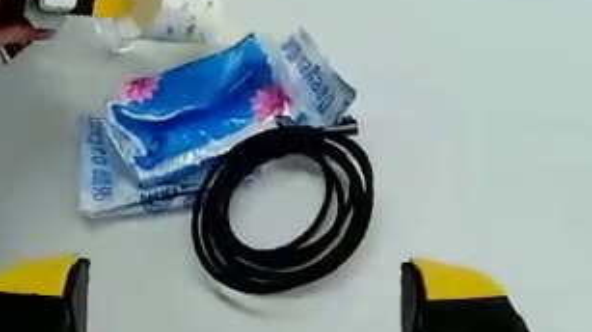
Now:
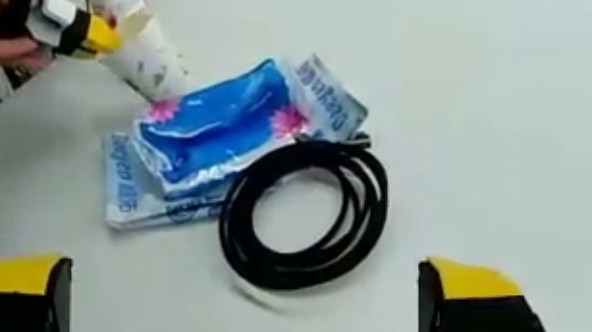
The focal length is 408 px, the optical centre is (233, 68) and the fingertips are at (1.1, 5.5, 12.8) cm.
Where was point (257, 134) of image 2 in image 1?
[237, 116]
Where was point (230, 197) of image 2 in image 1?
[206, 186]
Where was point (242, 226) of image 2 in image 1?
[217, 220]
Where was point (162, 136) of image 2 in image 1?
[137, 119]
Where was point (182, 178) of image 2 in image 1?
[156, 164]
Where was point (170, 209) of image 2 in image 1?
[145, 198]
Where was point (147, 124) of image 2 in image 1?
[121, 106]
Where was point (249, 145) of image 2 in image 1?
[228, 129]
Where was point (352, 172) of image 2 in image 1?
[336, 161]
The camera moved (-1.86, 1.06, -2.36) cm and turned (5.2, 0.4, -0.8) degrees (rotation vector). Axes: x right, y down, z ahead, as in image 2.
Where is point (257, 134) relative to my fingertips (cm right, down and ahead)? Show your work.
Same point in image 1: (237, 116)
Lens distortion: small
Without the rotation = (237, 116) rotated by (-5.2, -0.4, 0.8) degrees = (233, 154)
Parallax in x = 233 - 257 = -24 px
Pixels from centre = 233 - 233 = 0 px
Depth = (focal length * move right - pixels from centre * move ahead) / parallax = (408 * (-1.86) - 0 * (-2.36)) / (-24) = (-758.88 - 0) / (-24) = -758.88 / (-24) = 31.6 cm
Right of the camera = (x - centre x) * depth / focal length = (257 - 233) * 31.6 / 408 = 1.9 cm
Down from the camera = (y - centre y) * depth / focal length = (134 - 68) * 31.6 / 408 = 5.1 cm
From the fingertips = (right, down, depth) - fingertips = (1.9, 5.1, 31.6) - (1.1, 5.5, 12.8) = (0.8, -0.4, 18.8) cm
Would the fingertips close on that exact spot? no
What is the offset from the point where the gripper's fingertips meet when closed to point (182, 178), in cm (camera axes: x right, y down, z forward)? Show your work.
Same point in image 1: (156, 164)
Lens distortion: small
Without the rotation = (156, 164) rotated by (-5.2, -0.4, 0.8) degrees = (149, 203)
Parallax in x = 149 - 182 = -33 px
Pixels from centre = 149 - 233 = -84 px
Depth = (focal length * move right - pixels from centre * move ahead) / parallax = (408 * (-1.86) - (-84) * (-2.36)) / (-33) = (-758.88 - 198.24) / (-33) = -957.12 / (-33) = 29.0 cm
Right of the camera ≈ -3.8 cm
Down from the camera ≈ 8.0 cm
From the fingertips = (right, down, depth) - fingertips = (-3.8, 8.0, 29.0) - (1.1, 5.5, 12.8) = (-4.9, 2.5, 16.2) cm
Would the fingertips close on that exact spot? no
